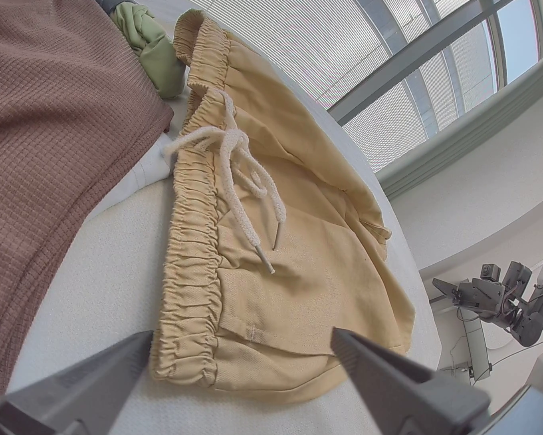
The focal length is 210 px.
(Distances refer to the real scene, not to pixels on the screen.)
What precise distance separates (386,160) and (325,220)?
189.0cm

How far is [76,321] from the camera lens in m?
0.054

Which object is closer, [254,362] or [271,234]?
[254,362]

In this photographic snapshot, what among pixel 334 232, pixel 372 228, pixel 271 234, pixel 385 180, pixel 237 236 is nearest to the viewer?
pixel 237 236

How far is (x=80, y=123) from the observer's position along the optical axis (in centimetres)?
6.3

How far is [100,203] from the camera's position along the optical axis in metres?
0.078

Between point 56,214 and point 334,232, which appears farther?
point 334,232

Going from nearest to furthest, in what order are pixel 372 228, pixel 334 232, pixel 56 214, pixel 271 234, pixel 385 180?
1. pixel 56 214
2. pixel 271 234
3. pixel 334 232
4. pixel 372 228
5. pixel 385 180

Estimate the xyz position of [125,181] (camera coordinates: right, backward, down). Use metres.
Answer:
(-0.075, -0.090, -0.020)

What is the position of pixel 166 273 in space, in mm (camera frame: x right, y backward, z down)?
(-49, -87, 26)

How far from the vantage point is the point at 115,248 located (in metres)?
0.082

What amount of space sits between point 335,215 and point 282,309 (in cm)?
15.2

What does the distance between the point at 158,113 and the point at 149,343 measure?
13.6cm

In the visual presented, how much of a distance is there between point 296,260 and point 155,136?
0.133 metres

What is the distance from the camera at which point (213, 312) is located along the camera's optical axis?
0.304 ft

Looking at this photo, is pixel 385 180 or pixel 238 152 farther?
pixel 385 180

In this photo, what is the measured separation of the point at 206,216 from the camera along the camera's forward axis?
11.6cm

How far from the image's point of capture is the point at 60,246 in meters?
0.054

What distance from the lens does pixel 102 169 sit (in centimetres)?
7.1

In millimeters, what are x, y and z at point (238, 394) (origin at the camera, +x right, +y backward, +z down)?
(-14, -87, 94)

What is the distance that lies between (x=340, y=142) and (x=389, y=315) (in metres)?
0.760

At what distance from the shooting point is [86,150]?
6.5cm

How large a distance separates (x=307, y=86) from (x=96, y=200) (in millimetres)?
1468
